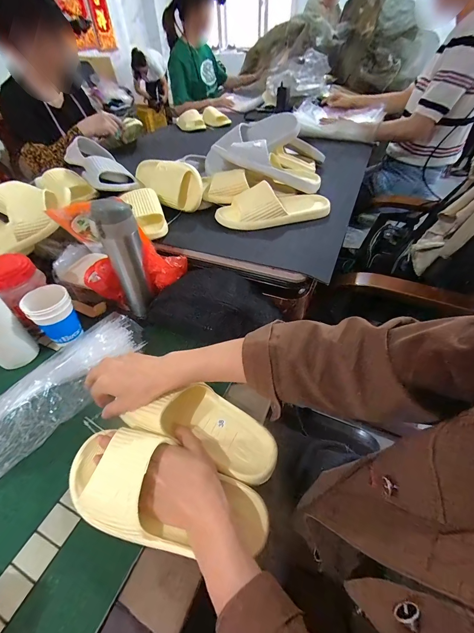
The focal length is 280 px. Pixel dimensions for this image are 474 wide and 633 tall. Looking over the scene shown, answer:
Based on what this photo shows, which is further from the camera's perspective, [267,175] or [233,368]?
[267,175]

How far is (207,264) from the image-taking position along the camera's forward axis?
21.93 inches

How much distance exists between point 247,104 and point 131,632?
206.6cm

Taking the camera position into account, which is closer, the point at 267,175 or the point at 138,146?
the point at 267,175

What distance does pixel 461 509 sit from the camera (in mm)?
206

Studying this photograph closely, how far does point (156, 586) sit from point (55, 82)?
1521 mm

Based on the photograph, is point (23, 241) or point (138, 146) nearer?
point (23, 241)

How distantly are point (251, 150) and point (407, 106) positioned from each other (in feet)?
2.99

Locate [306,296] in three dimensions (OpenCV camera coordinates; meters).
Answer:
(0.132, -0.038, 0.526)

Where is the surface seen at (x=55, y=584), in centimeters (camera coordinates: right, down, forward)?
(-19.0, 28.0, 28.8)

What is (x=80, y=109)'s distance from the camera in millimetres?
1164

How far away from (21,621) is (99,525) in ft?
0.30

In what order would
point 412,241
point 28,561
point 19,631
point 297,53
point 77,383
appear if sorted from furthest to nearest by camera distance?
point 297,53 → point 412,241 → point 77,383 → point 28,561 → point 19,631

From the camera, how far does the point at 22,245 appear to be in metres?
0.63

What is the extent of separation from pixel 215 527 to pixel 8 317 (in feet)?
1.47

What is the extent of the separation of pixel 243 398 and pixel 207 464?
122 millimetres

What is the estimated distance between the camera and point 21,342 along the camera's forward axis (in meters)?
0.47

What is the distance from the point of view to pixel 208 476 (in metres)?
0.31

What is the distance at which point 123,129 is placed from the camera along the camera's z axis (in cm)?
104.8

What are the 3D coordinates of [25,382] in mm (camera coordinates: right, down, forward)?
(-337, 105, 439)

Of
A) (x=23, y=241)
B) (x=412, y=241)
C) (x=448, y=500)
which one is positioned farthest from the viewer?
(x=412, y=241)

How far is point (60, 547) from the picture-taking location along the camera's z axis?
310 mm

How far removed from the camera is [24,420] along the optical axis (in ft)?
1.31
